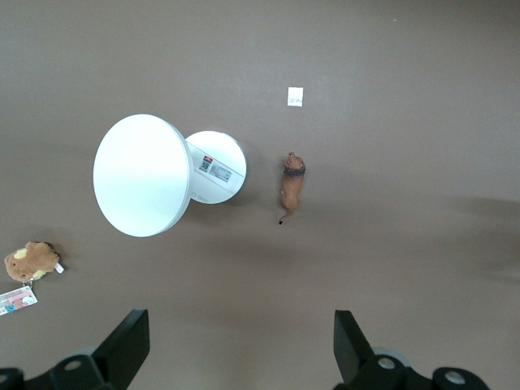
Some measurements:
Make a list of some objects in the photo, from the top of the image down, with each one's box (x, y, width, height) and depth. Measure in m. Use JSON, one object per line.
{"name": "small white paper", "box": [288, 87, 15, 19], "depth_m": 0.512}
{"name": "white round lamp", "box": [93, 115, 153, 122], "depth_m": 0.294}
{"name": "brown animal figurine", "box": [279, 152, 27, 73], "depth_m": 0.470}
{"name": "brown plush toy", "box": [5, 242, 54, 40], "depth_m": 0.538}

